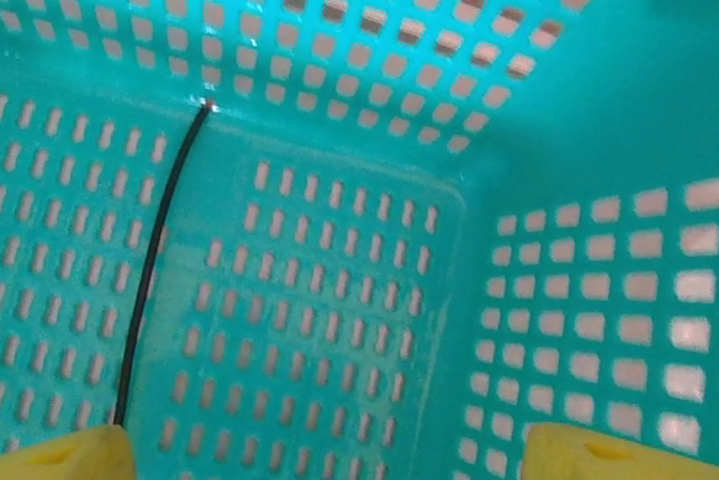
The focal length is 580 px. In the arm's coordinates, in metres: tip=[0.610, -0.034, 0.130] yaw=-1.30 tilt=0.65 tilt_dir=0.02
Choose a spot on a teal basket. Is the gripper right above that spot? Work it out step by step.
Teal basket: at (474, 213)
Where the gripper would land: (272, 400)
Gap right in the picture ~ 0.069 m
Gap up in the picture ~ 0.063 m
Picture right, in the arm's axes = (cos(yaw), sin(yaw)) = (cos(-1.30), sin(-1.30)) = (0.267, -0.964)
Picture up, in the arm's axes = (-sin(yaw), cos(yaw)) = (0.964, 0.267)
Move = gap right * picture right + gap up * picture up = 0.069 * (0.267, -0.964) + 0.063 * (0.964, 0.267) = (0.079, -0.050) m
Goal = tip + move = (0.610, -0.034) + (0.079, -0.050) = (0.689, -0.084) m
Distance to move = sqrt(0.079**2 + (-0.050)**2) = 0.093 m
Lined up (within 0.02 m)? 0.093 >= 0.02, so no
